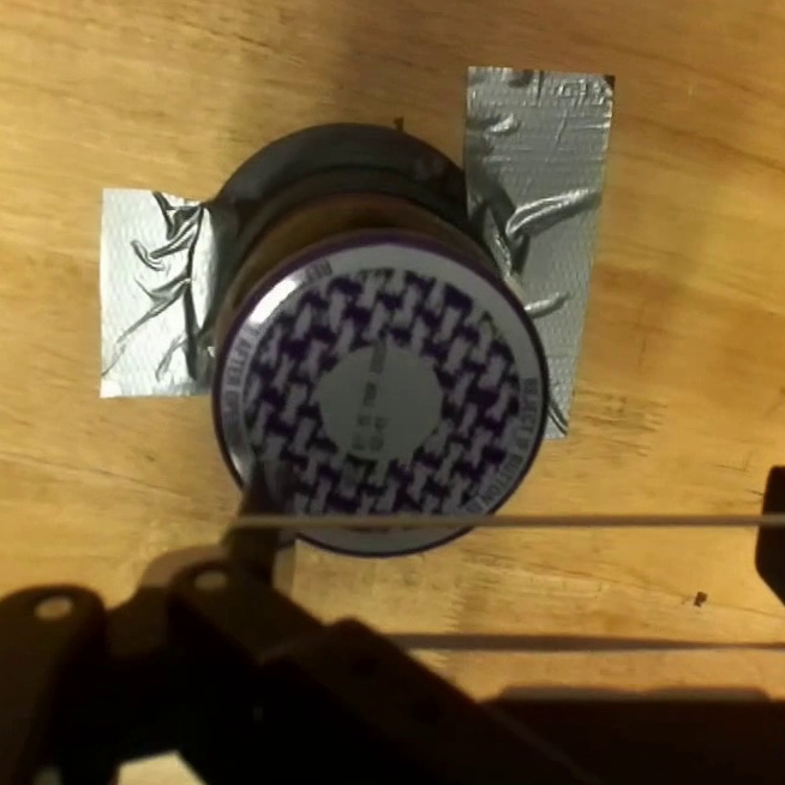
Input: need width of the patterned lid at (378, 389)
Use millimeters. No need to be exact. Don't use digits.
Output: sixty-three millimetres
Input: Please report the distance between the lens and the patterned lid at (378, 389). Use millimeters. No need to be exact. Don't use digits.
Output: one hundred seventy millimetres
